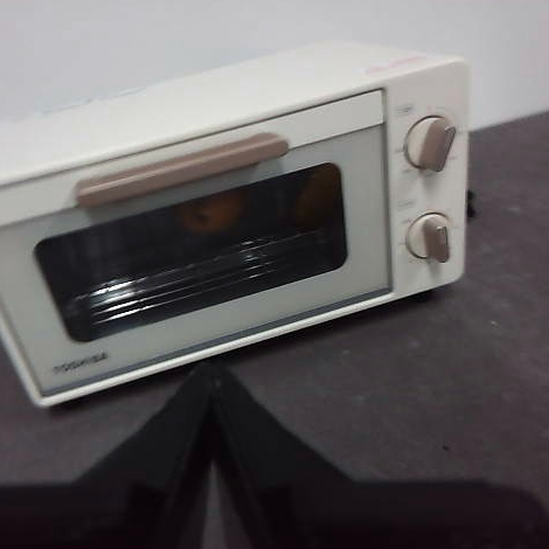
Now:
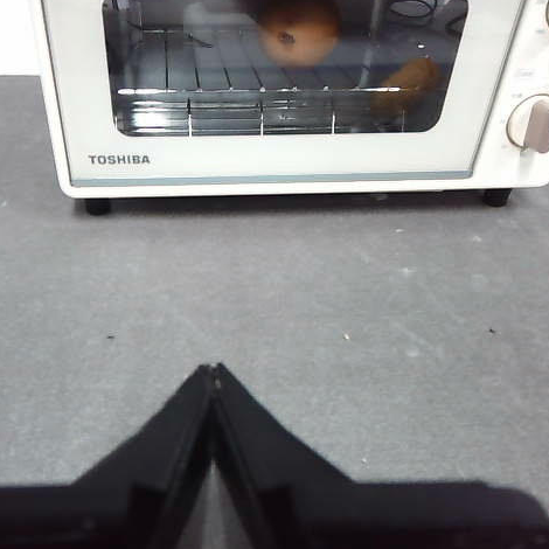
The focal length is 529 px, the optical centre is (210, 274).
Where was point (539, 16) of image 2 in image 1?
[401, 161]
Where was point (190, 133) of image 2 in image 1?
[139, 324]
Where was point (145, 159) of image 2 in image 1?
[104, 356]
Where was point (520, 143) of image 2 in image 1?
[423, 255]
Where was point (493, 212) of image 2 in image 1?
[424, 308]
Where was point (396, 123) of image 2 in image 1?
[314, 266]
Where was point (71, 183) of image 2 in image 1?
[42, 394]
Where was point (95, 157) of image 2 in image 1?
[58, 367]
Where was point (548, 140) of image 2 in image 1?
[445, 251]
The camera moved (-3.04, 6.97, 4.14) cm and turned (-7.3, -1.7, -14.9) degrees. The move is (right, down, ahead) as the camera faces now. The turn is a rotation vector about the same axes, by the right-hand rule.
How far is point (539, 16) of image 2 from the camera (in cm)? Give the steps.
In image 1: (401, 161)
Lens distortion: small
Corrected for the turn = (401, 161) rotated by (7.3, 1.7, 14.9) degrees = (458, 145)
Disparity in y = 145 - 16 = 129 px
Pixels from centre = 145 - 274 = -129 px
Depth = (focal length * move down - pixels from centre * move ahead) / disparity = (529 * 6.97 - (-129) * 4.14) / 129 = (3687.13 - (-534.06)) / 129 = 4221.19 / 129 = 32.7 cm
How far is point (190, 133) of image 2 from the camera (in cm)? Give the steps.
In image 1: (139, 324)
Lens distortion: small
Corrected for the turn = (139, 324) rotated by (7.3, 1.7, 14.9) degrees = (153, 239)
Disparity in y = 239 - 133 = 106 px
Pixels from centre = 239 - 274 = -35 px
Depth = (focal length * move down - pixels from centre * move ahead) / disparity = (529 * 6.97 - (-35) * 4.14) / 106 = (3687.13 - (-144.9)) / 106 = 3832.03 / 106 = 36.2 cm
